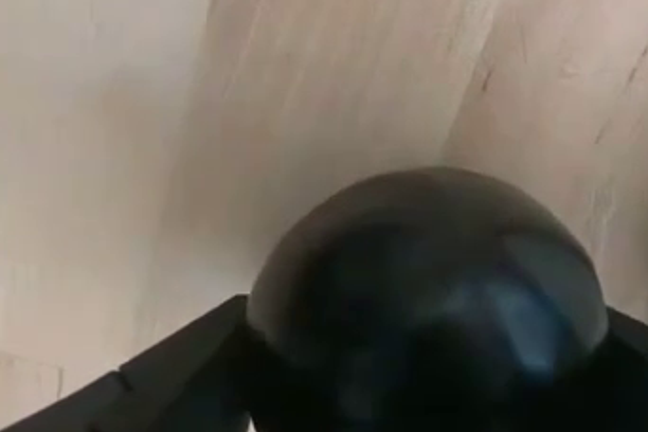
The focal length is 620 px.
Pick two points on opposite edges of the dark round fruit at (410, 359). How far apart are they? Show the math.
Physical size ≈ 4.8 cm
Edge pixels: (250, 353), (598, 368)
Apparent size = √((598 - 250)² + (368 - 353)²) = 348 px
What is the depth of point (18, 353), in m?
0.124
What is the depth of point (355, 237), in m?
0.083
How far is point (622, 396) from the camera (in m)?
0.086
